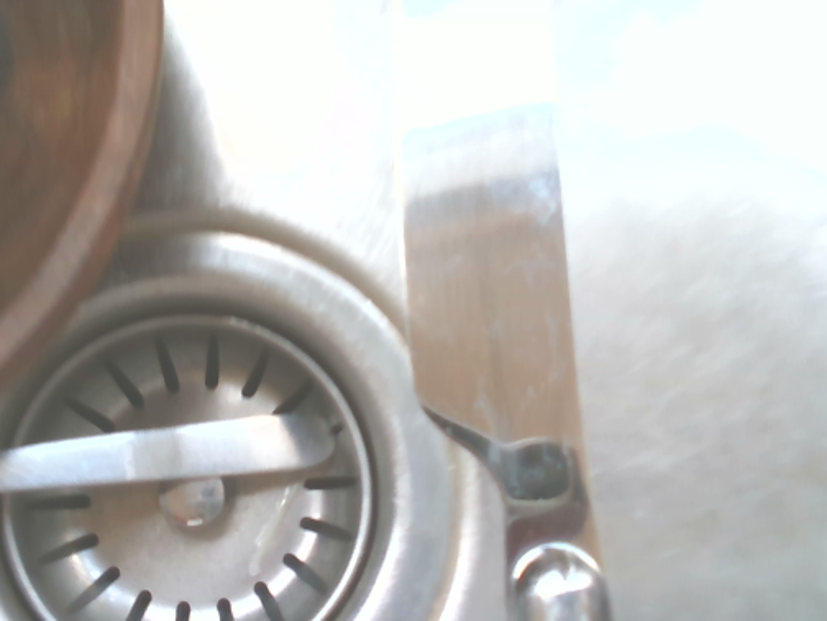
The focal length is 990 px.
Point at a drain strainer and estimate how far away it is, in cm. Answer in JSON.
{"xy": [189, 584], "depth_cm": 21.9}
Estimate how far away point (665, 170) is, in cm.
20.9
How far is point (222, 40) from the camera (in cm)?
21.2
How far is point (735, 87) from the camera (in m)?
0.211
